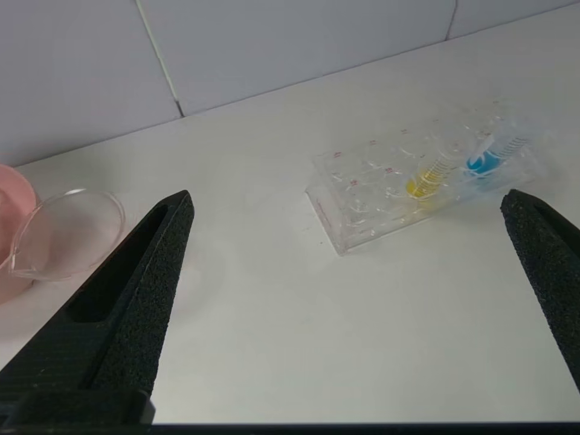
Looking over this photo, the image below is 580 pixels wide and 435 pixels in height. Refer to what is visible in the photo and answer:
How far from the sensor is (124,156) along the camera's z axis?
48.6cm

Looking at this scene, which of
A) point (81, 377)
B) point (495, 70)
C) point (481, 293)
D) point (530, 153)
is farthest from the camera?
point (495, 70)

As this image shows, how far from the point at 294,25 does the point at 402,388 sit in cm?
40.9

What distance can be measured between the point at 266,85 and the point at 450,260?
32.1 cm

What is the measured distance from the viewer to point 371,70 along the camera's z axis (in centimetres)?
53.5

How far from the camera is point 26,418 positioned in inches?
2.29

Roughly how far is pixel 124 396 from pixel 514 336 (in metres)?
0.366

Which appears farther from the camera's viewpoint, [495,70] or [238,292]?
[495,70]

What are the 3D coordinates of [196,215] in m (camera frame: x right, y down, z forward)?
(-0.101, -0.002, 0.436)

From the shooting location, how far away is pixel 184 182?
0.461 metres

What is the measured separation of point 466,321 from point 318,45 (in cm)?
37.1

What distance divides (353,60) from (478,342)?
15.46 inches

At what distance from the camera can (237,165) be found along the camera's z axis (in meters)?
0.468

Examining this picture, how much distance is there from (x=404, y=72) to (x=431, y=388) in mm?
405

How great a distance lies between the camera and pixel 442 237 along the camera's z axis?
0.394 meters

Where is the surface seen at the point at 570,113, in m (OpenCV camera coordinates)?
(0.359, -0.134, 0.469)

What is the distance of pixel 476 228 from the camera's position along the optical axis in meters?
0.396

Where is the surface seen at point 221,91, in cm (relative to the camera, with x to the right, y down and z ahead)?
(-8.7, -16.1, 50.3)

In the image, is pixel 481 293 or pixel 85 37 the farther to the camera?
pixel 85 37

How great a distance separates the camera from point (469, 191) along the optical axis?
1.378ft

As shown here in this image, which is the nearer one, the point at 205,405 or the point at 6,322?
the point at 205,405

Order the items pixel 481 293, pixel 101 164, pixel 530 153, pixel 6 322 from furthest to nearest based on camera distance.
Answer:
pixel 101 164, pixel 530 153, pixel 6 322, pixel 481 293

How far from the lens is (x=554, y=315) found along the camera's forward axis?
8.8 centimetres
